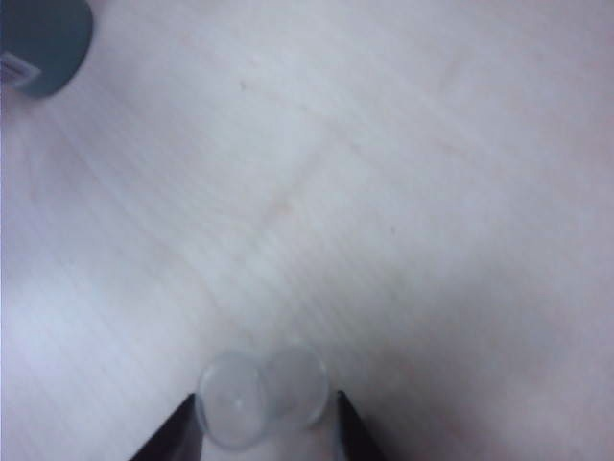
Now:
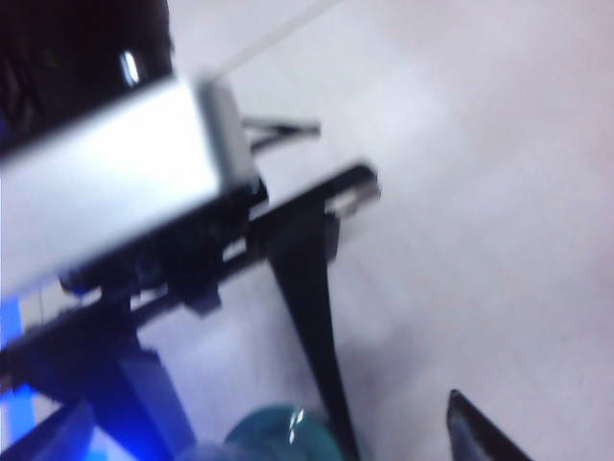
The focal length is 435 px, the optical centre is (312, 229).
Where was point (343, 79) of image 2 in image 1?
out of view
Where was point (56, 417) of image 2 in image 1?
on the gripper
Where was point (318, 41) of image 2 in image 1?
out of view
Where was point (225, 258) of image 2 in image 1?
out of view
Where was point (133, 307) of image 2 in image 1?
out of view
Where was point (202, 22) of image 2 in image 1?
out of view
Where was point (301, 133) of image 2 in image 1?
out of view
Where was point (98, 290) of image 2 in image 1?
out of view
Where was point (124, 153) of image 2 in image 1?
out of view
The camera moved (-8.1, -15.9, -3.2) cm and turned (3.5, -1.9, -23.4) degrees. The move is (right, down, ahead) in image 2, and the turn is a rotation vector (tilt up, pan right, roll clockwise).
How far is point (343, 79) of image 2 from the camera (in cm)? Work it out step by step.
Match in image 1: out of view, so can't triangulate
Depth by eye ≈ 29.4 cm
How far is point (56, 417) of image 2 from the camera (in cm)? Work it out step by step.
Match in image 1: it moves with the camera, so can't triangulate
Depth by eye ≈ 8.5 cm
